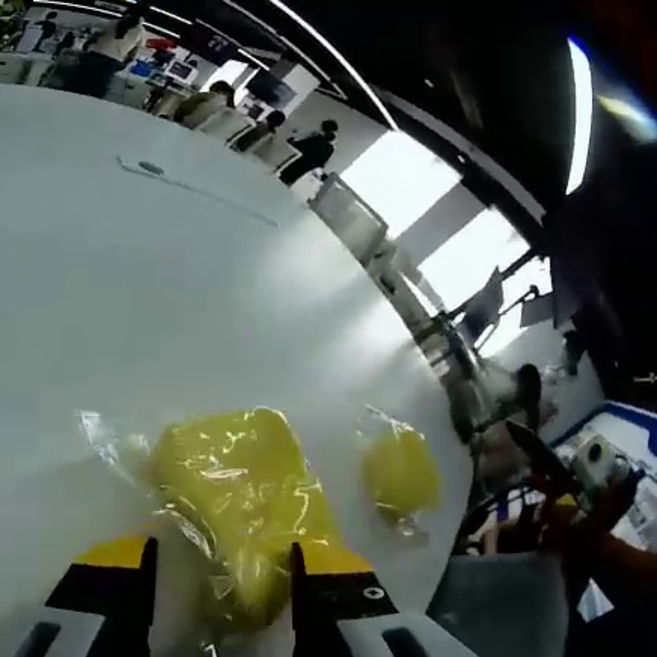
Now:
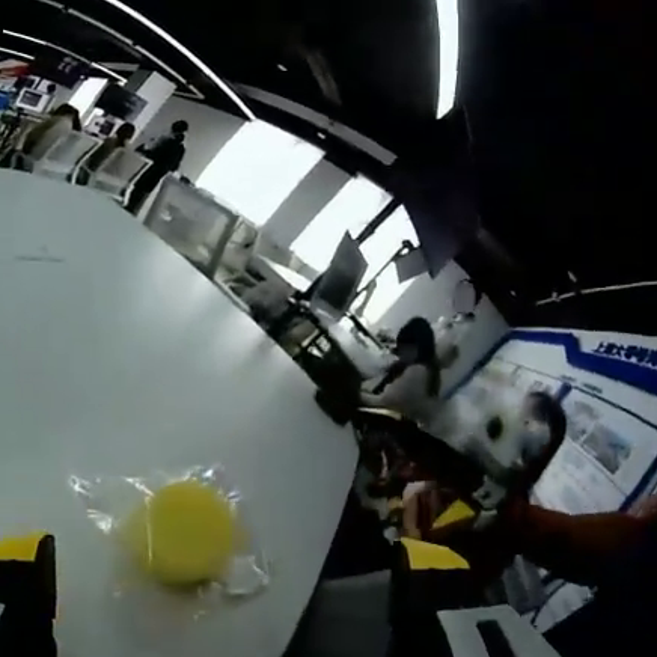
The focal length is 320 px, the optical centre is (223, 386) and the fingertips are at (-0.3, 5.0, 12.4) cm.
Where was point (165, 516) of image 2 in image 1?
[407, 449]
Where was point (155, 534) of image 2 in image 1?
[403, 460]
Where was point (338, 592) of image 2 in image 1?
[463, 564]
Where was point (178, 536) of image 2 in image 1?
[414, 469]
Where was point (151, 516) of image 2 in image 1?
[400, 447]
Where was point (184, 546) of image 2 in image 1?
[417, 477]
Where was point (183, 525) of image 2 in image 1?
[416, 463]
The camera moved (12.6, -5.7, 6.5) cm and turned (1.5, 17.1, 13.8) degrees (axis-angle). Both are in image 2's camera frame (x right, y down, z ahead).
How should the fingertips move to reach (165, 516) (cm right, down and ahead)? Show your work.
Match in image 1: (407, 449)
Lens distortion: too large to triangulate
Depth by eye ≈ 19.8 cm
Right of the camera ≈ -3.9 cm
Down from the camera ≈ 8.6 cm
Offset = (right, down, depth) - fingertips = (-3.9, 8.6, 19.8) - (-0.3, 5.0, 12.4) = (-3.6, 3.6, 7.4) cm
Is that point where the fingertips would close? no
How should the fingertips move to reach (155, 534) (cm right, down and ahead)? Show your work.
Match in image 1: (403, 460)
Lens distortion: too large to triangulate
Depth by eye ≈ 18.9 cm
Right of the camera ≈ -4.4 cm
Down from the camera ≈ 9.6 cm
Offset = (right, down, depth) - fingertips = (-4.4, 9.6, 18.9) - (-0.3, 5.0, 12.4) = (-4.1, 4.6, 6.5) cm
Is that point where the fingertips would close? no
